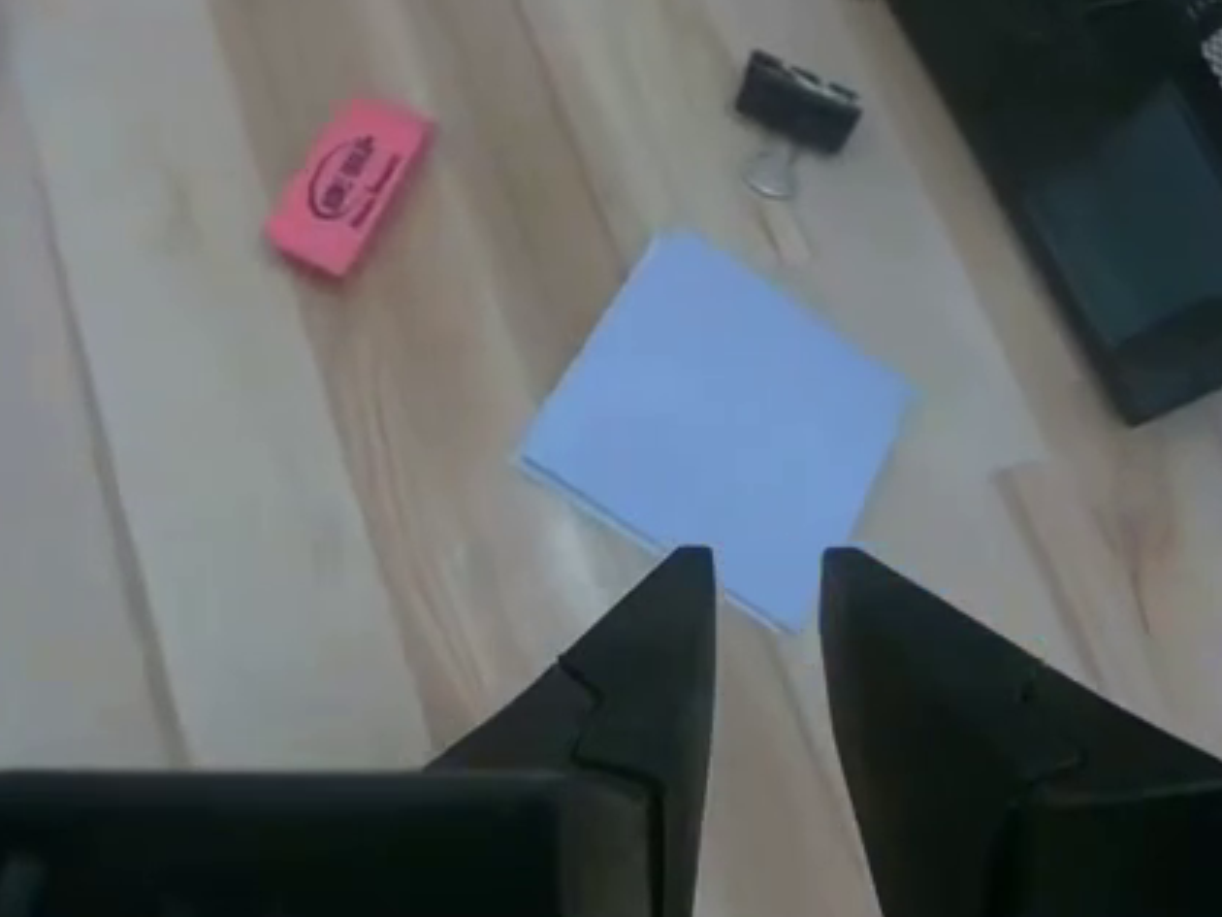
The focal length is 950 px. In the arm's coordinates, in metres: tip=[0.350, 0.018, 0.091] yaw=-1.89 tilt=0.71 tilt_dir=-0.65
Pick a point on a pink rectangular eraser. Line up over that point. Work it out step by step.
Pink rectangular eraser: pixel (365, 155)
Where the gripper would land: (594, 643)
Gap right in the image ≈ -0.059 m
Gap up in the image ≈ 0.110 m
Image right, in the arm's axes = (cos(yaw), sin(yaw)) = (cos(-1.89), sin(-1.89)) = (-0.314, -0.949)
Image up, in the arm's axes = (-sin(yaw), cos(yaw)) = (0.949, -0.314)
Move = gap right × image right + gap up × image up = -0.059 × (-0.314, -0.949) + 0.110 × (0.949, -0.314) = (0.123, 0.021) m
Goal = tip + move = (0.350, 0.018) + (0.123, 0.021) = (0.473, 0.039) m
Distance to move = √(0.123² + 0.021²) = 0.125 m
Already lined up (within 0.02 m)? 0.125 ≥ 0.02, so no
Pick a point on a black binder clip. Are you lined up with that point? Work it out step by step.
Black binder clip: pixel (789, 103)
Where the gripper would land: (594, 643)
Gap right in the image ≈ 0.047 m
Gap up in the image ≈ 0.143 m
Image right, in the arm's axes = (cos(yaw), sin(yaw)) = (cos(-1.89), sin(-1.89)) = (-0.314, -0.949)
Image up, in the arm's axes = (-sin(yaw), cos(yaw)) = (0.949, -0.314)
Move = gap right × image right + gap up × image up = 0.047 × (-0.314, -0.949) + 0.143 × (0.949, -0.314) = (0.121, -0.090) m
Goal = tip + move = (0.350, 0.018) + (0.121, -0.090) = (0.471, -0.072) m
Distance to move = √(0.121² + (-0.090)²) = 0.151 m
Lined up (within 0.02 m)? 0.151 ≥ 0.02, so no
